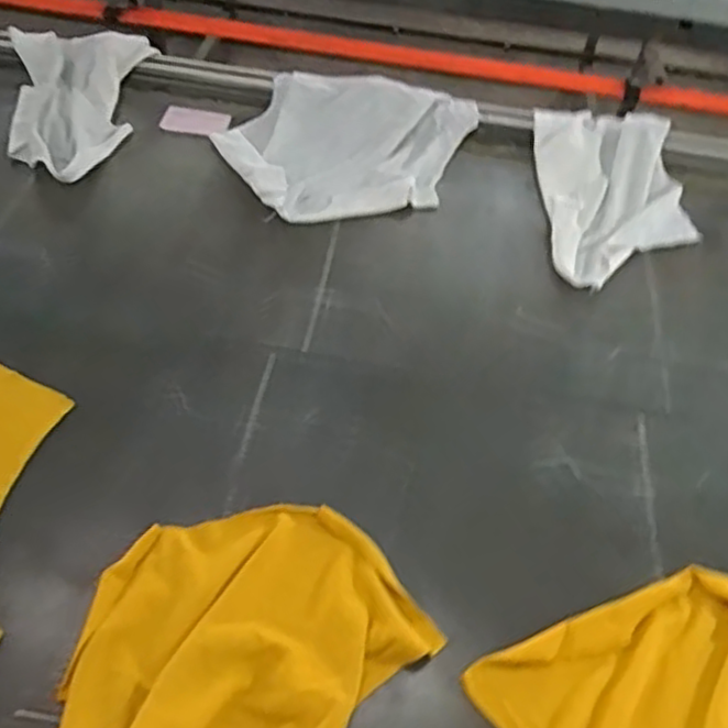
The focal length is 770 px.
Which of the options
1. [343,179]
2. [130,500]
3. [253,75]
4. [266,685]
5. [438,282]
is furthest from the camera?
[253,75]

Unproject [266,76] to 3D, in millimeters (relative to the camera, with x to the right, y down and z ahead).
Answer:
(-175, -517, 1388)

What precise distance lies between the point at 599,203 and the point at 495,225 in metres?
0.19

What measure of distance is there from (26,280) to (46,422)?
0.23 metres

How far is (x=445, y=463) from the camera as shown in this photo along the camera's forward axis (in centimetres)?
92.9

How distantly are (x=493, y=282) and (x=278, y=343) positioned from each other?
33.7 centimetres

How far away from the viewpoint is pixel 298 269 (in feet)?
3.71

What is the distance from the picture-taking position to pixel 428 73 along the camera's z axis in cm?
235.3

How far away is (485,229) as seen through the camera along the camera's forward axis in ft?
4.00

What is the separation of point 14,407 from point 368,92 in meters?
0.84

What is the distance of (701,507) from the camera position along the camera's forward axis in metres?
0.93

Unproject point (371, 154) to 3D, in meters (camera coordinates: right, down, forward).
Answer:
(0.012, -0.347, 1.278)

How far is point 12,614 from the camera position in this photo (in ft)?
2.58

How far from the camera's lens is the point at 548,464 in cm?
94.9

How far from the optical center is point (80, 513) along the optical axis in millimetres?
864

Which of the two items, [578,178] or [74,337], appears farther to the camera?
[578,178]

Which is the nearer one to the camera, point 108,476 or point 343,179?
point 108,476

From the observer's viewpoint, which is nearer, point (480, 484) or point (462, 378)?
point (480, 484)

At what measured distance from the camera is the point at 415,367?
1.02 meters

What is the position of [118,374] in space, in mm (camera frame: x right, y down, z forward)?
(-318, 14, 988)

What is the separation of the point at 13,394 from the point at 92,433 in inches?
4.52

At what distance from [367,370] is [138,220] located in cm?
42.3

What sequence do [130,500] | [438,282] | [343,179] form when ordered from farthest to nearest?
[343,179] > [438,282] > [130,500]
